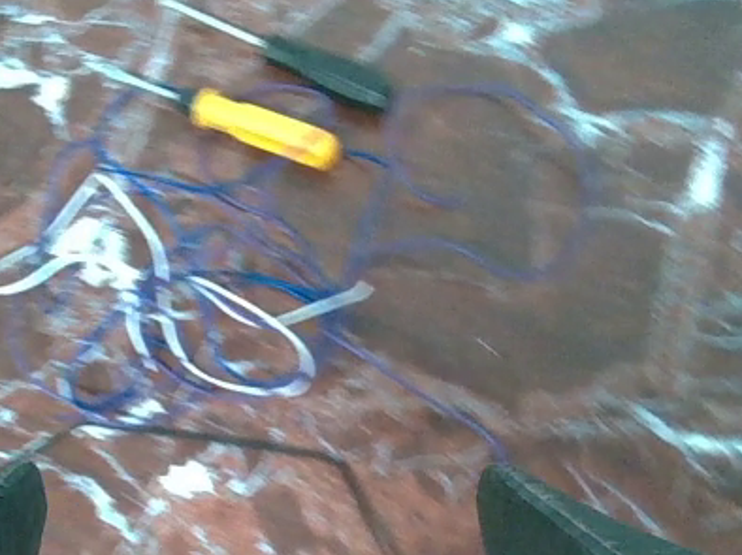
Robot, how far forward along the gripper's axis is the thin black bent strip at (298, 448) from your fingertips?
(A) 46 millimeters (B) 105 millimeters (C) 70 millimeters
(B)
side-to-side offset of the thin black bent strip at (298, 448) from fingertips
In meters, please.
Right 0.020 meters.
